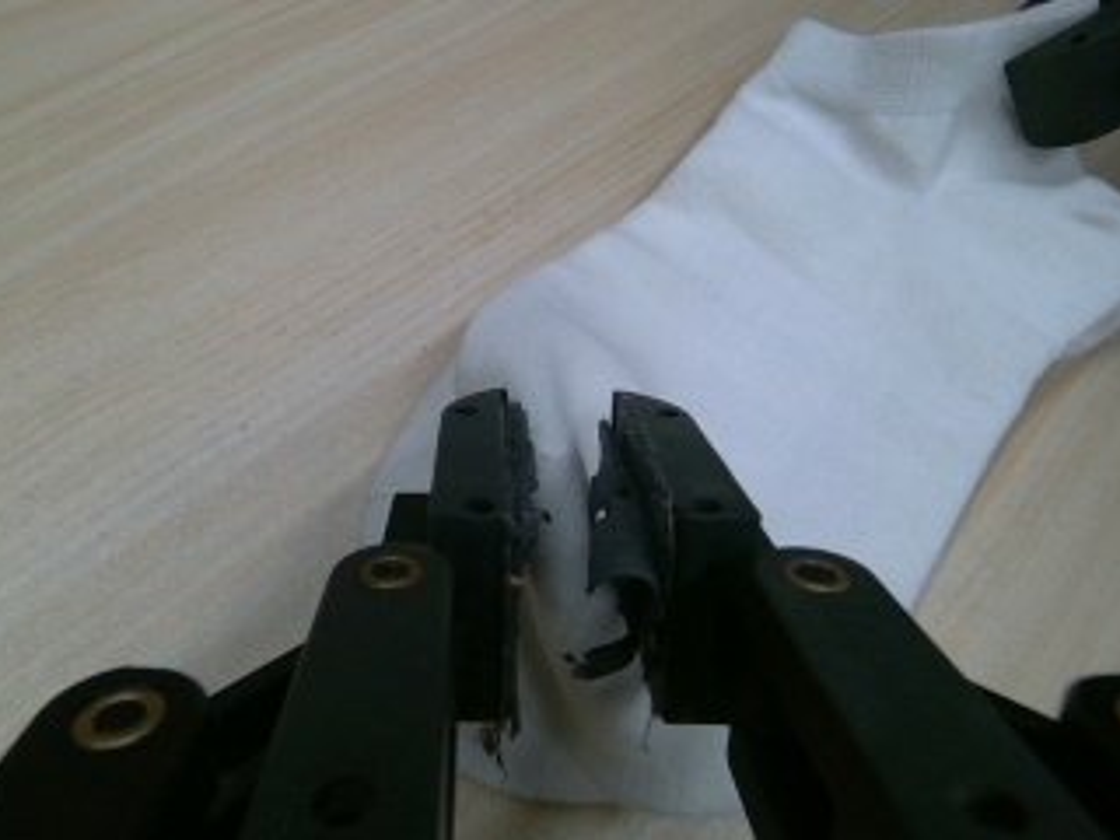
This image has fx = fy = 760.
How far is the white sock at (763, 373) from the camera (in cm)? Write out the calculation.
Actual size ≈ 8.5 cm
Opposite edges: (599, 236), (950, 530)
Size in the image = √((950 − 599)² + (530 − 236)²) = 458 px
Depth = focal length × actual size / size in the image = 760 × 8.5 / 458 = 14.1 cm
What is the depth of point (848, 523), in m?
0.120
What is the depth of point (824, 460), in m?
0.127
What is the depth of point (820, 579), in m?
0.071
